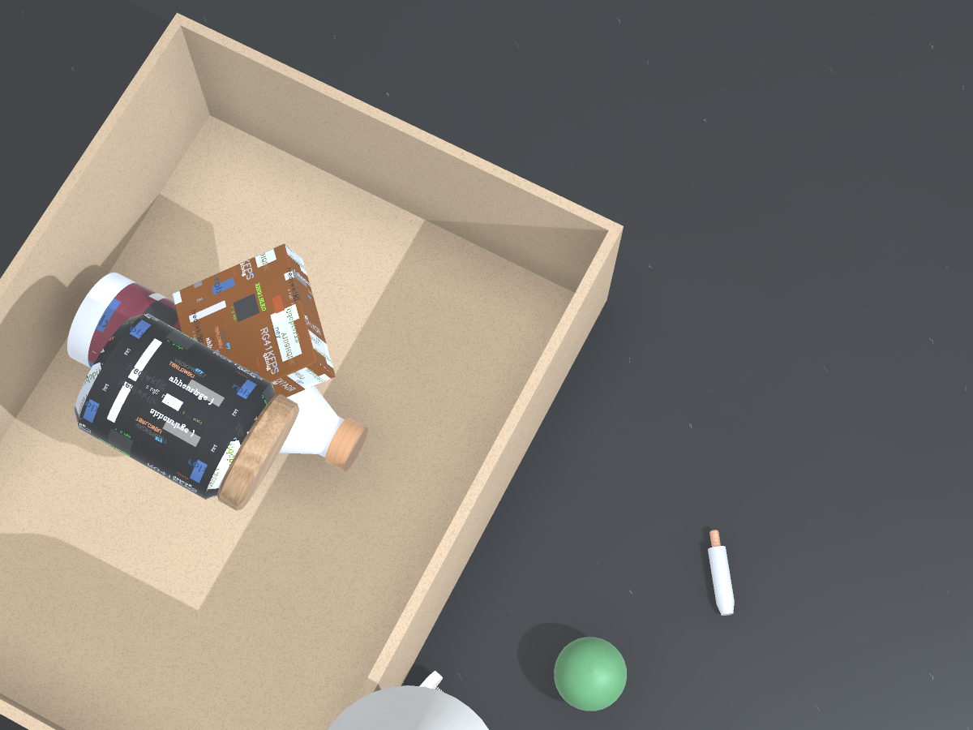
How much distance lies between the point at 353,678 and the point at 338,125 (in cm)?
33.5

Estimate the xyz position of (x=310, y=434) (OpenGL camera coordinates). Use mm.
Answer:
(-105, -42, -975)

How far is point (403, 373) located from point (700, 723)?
28.3 centimetres

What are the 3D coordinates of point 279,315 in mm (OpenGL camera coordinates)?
(-120, 28, -941)

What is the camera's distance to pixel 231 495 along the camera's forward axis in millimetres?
879

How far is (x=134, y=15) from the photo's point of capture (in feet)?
3.664

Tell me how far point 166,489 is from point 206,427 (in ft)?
0.519

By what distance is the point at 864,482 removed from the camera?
101.7cm

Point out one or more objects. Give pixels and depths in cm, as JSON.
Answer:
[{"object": "plug", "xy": [721, 575], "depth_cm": 98.7}, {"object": "jar", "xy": [185, 410], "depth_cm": 86.5}]

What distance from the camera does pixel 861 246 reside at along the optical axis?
3.504ft

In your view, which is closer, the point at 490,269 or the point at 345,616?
the point at 345,616

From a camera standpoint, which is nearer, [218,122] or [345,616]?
[345,616]

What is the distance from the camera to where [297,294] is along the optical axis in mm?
942

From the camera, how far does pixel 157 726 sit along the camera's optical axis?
96.3cm

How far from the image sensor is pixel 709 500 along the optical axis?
101.3cm

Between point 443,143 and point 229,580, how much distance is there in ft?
0.966

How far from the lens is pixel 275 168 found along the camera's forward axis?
1.078 meters
